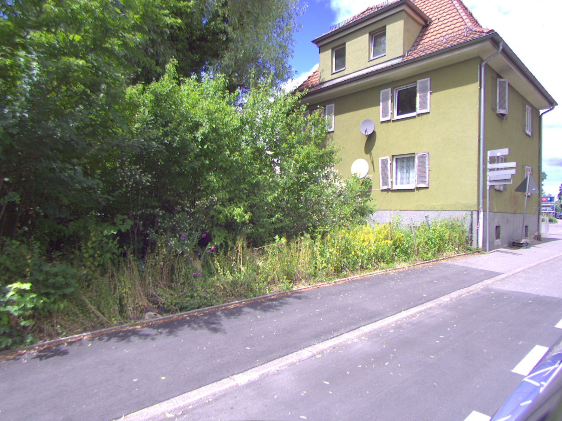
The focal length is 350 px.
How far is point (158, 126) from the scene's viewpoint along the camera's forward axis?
223 inches

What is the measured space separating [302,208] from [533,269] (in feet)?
19.8

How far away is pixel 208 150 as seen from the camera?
6.13m

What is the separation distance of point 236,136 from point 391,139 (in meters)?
9.92

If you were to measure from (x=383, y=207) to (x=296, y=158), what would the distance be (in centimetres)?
721

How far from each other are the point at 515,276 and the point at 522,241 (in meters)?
7.58

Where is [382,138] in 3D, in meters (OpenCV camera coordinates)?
(4.20, -2.91, 14.93)

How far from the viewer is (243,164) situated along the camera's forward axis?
722 cm

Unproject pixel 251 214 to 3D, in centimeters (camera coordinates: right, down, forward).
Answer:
(-64, 9, 729)

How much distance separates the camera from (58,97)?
3.47m

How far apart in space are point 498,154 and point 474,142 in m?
1.99

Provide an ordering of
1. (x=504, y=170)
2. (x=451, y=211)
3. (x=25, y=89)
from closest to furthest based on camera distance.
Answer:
(x=25, y=89), (x=504, y=170), (x=451, y=211)

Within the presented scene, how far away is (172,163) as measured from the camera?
5.89m

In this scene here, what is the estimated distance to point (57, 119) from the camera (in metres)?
3.85

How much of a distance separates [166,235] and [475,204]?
10880 mm

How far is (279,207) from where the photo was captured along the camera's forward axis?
8.95 m

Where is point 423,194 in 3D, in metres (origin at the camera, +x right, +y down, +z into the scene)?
(5.38, -0.60, 13.73)

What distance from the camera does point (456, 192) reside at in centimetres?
1291

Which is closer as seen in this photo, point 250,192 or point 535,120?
point 250,192

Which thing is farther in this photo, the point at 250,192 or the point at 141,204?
the point at 250,192

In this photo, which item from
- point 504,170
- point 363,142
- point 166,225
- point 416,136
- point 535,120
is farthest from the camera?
point 535,120

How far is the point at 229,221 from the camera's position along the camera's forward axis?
699cm

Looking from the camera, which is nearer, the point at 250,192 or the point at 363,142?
the point at 250,192
